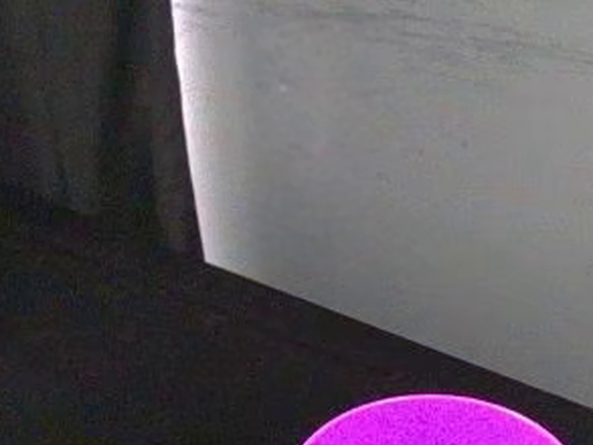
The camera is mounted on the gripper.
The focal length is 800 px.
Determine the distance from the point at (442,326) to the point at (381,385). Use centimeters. 43.1
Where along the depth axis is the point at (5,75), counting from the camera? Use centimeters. 93.4
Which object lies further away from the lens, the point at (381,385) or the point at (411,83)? point at (411,83)
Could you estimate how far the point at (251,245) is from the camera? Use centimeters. 107.9
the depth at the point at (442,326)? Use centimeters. 89.2
